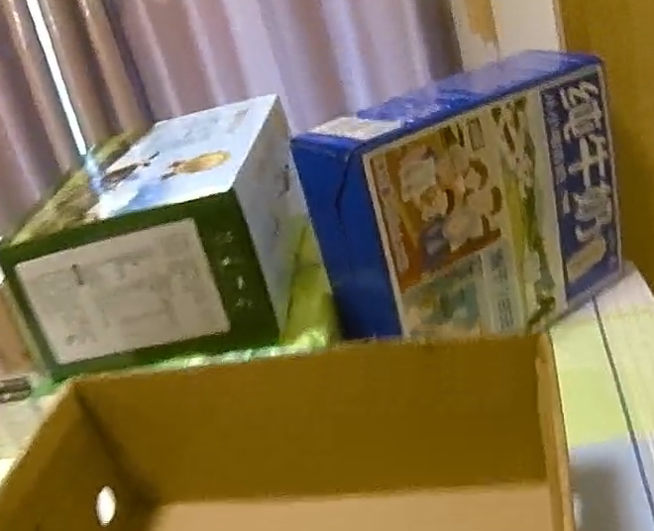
Along the viewing direction, how far away is pixel (139,399)? No need to be exact. Answer: 501 mm
Along the viewing direction, how far away is pixel (322,516)? No need to be exact. Answer: 504 mm
Along the viewing direction, how far away is pixel (296,105)? No need to be exact. Answer: 1487 mm
Along the viewing direction, how far away is pixel (578,452)? No need to be exact. Answer: 505 mm
Along the viewing direction, how far away is pixel (446,209)? No need to be exact. Answer: 553 mm
